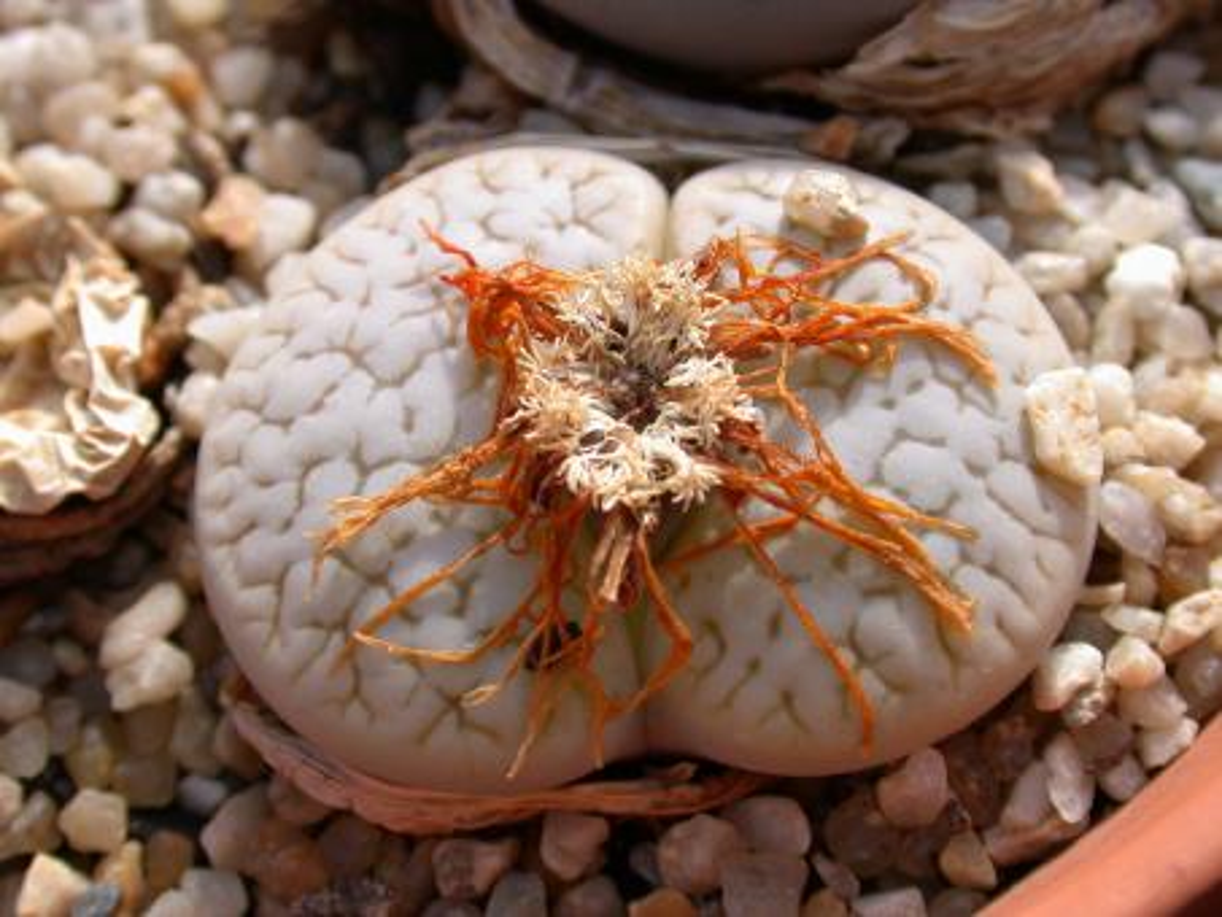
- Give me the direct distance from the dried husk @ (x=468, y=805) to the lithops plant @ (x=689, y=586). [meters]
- Around 0.011 meters.
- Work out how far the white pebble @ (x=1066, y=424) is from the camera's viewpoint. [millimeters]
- It's roughly 83 millimeters from the lens.
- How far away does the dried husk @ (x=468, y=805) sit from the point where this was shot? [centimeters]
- 8.5 centimeters, roughly.
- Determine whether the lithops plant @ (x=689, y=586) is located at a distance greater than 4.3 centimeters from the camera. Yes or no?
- yes
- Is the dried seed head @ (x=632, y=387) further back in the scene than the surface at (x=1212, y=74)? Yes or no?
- no
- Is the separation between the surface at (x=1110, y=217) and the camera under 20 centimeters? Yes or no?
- yes
